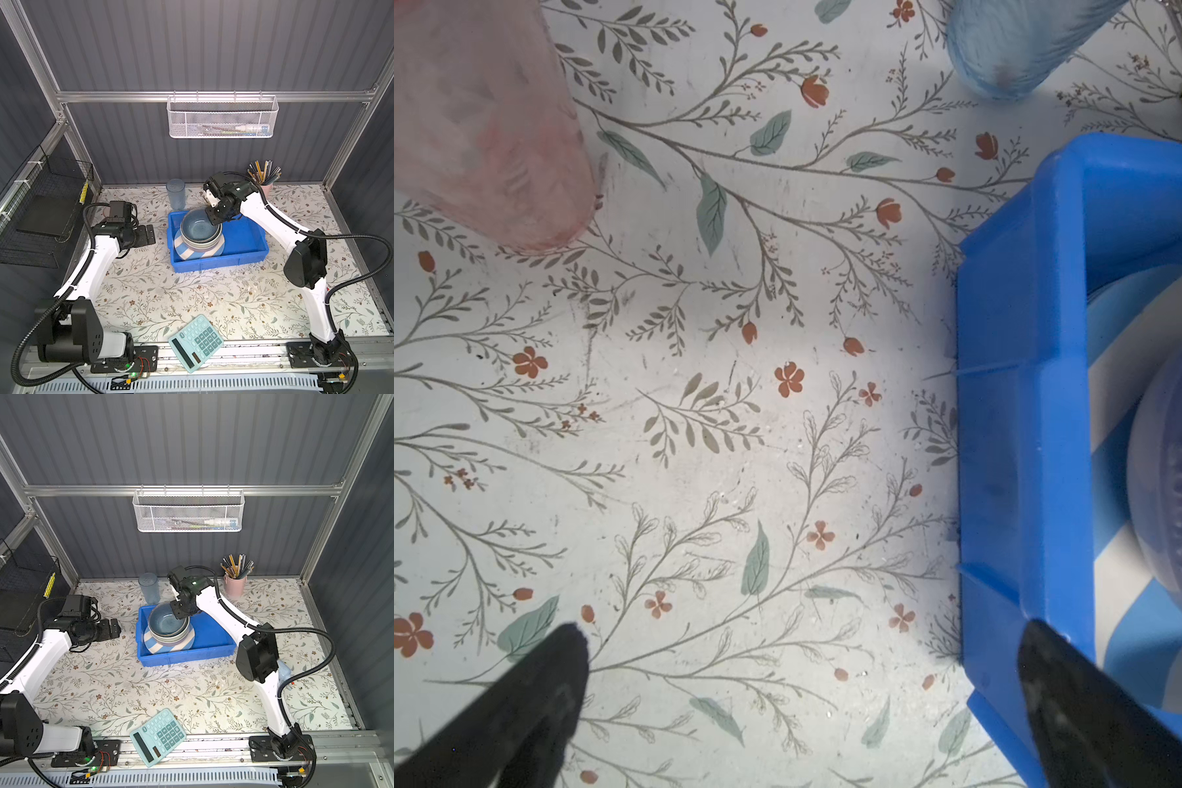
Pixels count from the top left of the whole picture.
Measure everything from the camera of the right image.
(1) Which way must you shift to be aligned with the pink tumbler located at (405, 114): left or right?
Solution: Left.
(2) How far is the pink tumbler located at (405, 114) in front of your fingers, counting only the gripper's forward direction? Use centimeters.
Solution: Roughly 6.6 cm.
